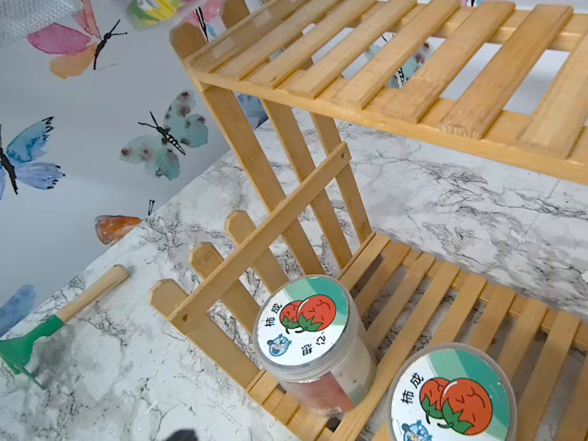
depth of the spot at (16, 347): 55.6 centimeters
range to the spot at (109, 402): 50.5 centimeters
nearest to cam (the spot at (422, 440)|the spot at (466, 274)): the spot at (422, 440)
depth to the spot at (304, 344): 32.4 centimeters
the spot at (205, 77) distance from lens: 28.3 centimeters
